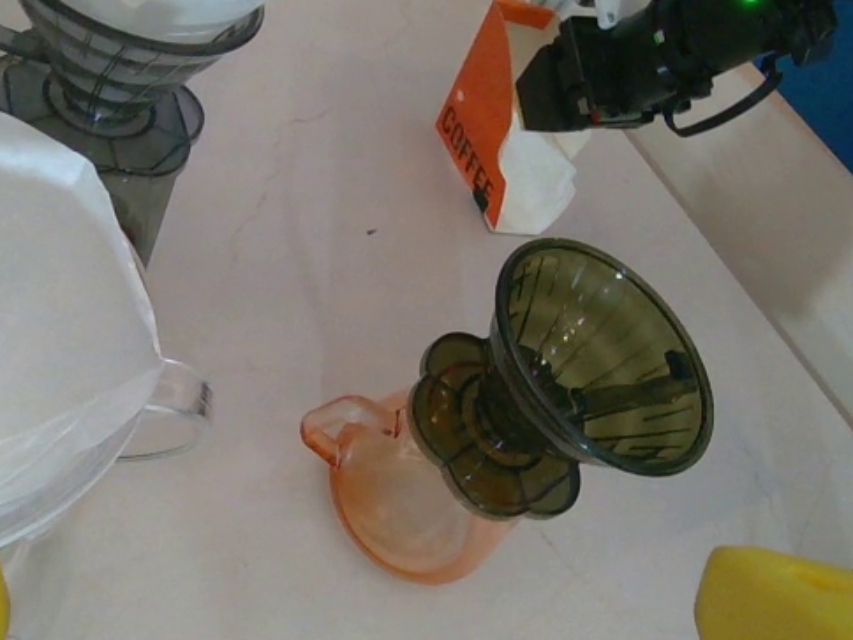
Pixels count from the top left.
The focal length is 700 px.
Question: If a reach ended at the grey dripper at 111,25 instead of the orange carafe at 393,510, which way must the arm go to fix it, left or right?
Answer: right

Question: If the grey dripper at 111,25 were nudged away from the picture's centre line, which way would it travel, left or right?
Answer: left

Question: Starting a slow downward pan at the top of the picture, which would a viewer see before the other: the grey dripper at 111,25 or the orange carafe at 393,510?
Answer: the grey dripper

